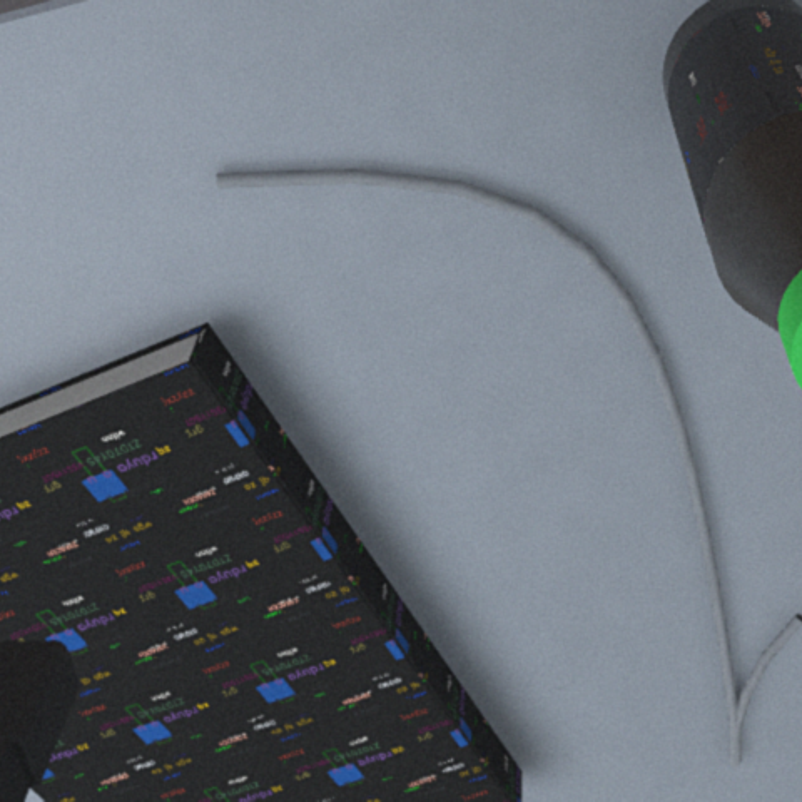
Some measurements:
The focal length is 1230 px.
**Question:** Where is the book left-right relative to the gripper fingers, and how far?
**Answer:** 4.7 in left

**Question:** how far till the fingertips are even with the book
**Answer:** 8.2 in

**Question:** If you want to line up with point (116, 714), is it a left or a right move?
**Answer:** left

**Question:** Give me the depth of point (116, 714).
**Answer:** 18.1 in

